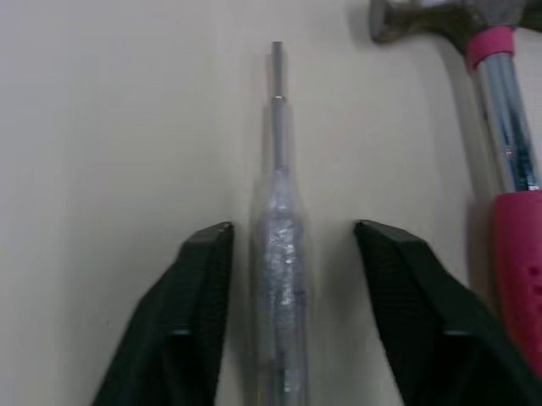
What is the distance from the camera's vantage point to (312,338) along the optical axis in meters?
0.091

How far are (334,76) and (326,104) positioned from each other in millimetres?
10

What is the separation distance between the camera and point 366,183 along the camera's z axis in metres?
0.099

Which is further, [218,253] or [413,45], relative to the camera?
[413,45]

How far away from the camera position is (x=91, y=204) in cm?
10.3

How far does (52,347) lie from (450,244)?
118 millimetres

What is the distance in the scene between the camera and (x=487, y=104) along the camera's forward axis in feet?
0.323

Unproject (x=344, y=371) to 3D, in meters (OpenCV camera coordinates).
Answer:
(0.019, 0.045, 0.089)

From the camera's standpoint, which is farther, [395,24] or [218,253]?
[395,24]

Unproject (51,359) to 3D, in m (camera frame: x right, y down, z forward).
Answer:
(-0.063, 0.044, 0.093)

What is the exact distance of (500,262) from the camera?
0.090m

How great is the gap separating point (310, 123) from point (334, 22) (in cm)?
3.8

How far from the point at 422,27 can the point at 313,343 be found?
0.348 ft

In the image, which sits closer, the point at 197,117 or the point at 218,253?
the point at 218,253

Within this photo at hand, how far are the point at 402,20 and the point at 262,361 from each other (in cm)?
11.1

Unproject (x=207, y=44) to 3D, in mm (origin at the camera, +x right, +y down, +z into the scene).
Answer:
(-22, -54, 113)

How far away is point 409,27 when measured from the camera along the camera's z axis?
0.353 ft

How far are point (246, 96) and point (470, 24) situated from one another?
0.243 ft

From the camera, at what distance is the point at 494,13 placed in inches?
3.96

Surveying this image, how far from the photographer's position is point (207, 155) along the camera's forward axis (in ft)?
0.343

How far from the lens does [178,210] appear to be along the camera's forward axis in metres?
0.101
